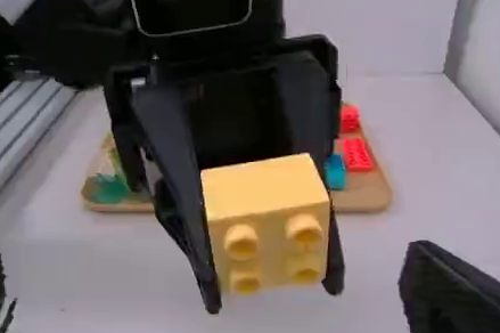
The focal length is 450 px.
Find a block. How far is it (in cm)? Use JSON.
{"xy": [267, 208], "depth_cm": 11.5}
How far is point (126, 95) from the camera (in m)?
0.20
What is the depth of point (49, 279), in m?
0.45
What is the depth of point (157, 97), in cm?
16.9
